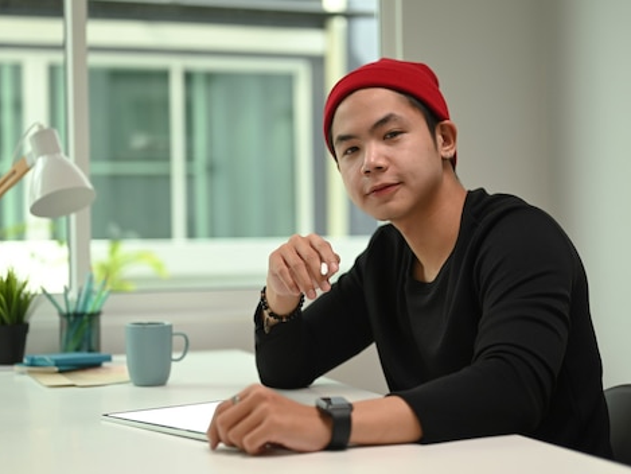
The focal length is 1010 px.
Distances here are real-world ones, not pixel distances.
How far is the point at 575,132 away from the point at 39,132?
64.0 inches

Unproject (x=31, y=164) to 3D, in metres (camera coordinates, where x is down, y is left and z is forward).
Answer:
(-0.18, 0.70, 2.47)

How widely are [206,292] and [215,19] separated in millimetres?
4489

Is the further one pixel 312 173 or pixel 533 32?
pixel 312 173

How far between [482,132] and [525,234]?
165 cm

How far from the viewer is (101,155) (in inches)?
301

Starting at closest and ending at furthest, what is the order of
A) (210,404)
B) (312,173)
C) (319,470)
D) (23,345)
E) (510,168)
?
1. (319,470)
2. (210,404)
3. (23,345)
4. (510,168)
5. (312,173)

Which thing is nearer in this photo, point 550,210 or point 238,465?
point 238,465

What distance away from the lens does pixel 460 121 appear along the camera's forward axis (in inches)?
125

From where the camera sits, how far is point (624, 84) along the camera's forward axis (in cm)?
288

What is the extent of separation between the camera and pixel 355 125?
1.75 m

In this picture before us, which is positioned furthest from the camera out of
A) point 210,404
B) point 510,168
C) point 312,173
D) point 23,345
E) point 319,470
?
point 312,173

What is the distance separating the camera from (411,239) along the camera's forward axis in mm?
1840

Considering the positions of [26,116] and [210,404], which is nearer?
[210,404]

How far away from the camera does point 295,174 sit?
785 centimetres

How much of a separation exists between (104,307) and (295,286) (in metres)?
1.27

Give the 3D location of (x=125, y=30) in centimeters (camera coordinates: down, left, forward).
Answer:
(-146, 134, 711)

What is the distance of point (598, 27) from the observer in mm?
3009

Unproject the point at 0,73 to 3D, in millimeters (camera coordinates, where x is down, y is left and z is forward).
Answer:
(-612, 1177, 3750)

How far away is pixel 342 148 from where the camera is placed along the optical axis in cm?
181

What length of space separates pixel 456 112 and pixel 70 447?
210 cm

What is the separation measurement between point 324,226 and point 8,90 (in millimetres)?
4216

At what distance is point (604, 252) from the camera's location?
2.99 m
